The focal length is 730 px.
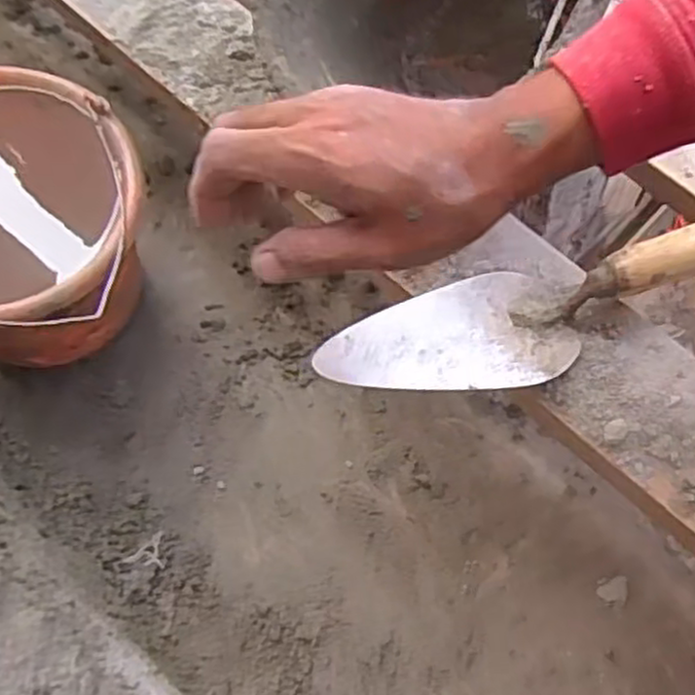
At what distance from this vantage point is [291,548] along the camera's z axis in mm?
614

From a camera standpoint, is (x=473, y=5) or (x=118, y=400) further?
(x=118, y=400)

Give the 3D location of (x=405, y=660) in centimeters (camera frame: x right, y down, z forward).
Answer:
(4.7, 25.0, 56.0)

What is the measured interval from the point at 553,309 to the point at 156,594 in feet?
1.249

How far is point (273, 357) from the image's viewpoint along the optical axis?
694mm

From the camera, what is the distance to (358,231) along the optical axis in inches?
13.15

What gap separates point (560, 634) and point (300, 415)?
29.2cm

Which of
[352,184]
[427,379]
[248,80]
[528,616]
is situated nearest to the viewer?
[352,184]

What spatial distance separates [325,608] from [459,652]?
11.5 centimetres

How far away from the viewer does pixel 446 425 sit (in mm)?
649

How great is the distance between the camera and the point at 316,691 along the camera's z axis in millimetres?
543

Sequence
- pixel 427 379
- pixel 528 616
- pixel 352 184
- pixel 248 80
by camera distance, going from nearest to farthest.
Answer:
pixel 352 184, pixel 427 379, pixel 528 616, pixel 248 80

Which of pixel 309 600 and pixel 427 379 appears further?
pixel 309 600

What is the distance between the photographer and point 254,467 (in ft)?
2.122

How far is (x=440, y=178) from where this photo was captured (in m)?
0.325

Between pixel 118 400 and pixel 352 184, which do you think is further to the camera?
pixel 118 400

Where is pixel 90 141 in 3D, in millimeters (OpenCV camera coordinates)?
(-201, -161, 641)

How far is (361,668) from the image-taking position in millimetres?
555

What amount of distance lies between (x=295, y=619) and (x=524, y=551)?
0.644 feet

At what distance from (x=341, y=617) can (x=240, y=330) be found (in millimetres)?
284

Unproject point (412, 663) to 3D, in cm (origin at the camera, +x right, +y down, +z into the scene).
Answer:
(5.3, 25.2, 55.9)

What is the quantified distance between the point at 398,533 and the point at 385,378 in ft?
0.668

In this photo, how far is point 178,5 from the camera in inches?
26.17
